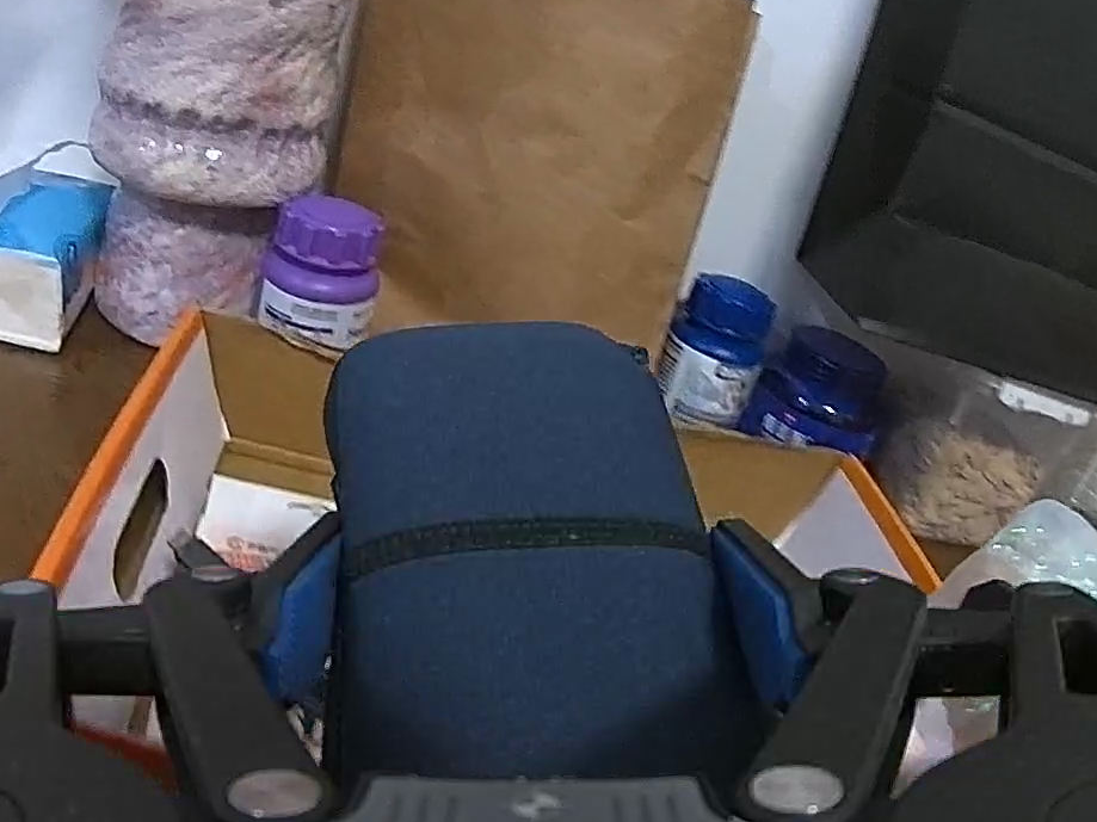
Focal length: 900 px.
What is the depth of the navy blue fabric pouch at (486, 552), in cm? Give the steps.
Real span ~ 5.6 cm
Edges: (338, 556), (710, 547)
Span in pixels = sqrt((710 - 338)**2 + (556 - 547)**2) = 372 px
Depth = focal length * real span / span in pixels = 900 * 5.6 / 372 = 13.5 cm
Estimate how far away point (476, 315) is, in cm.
49.0
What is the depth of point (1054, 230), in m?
0.431
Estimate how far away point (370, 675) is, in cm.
11.4
